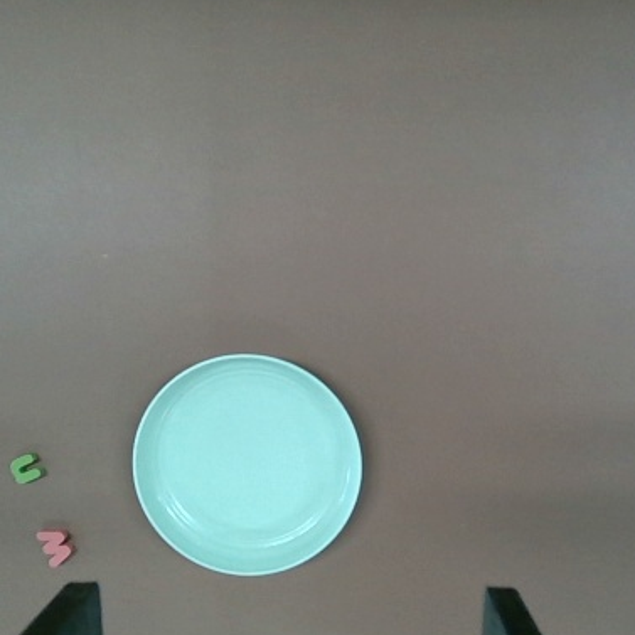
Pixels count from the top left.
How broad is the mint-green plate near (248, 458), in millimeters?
198
